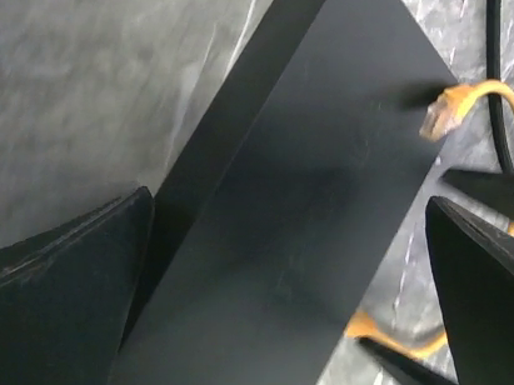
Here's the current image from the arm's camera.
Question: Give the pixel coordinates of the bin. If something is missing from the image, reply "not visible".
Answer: not visible

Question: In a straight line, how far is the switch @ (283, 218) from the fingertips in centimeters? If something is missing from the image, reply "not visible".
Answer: 1.6

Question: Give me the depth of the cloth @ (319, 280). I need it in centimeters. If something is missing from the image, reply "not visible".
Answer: not visible

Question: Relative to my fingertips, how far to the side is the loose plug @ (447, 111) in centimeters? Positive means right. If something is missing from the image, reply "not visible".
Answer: +5.7

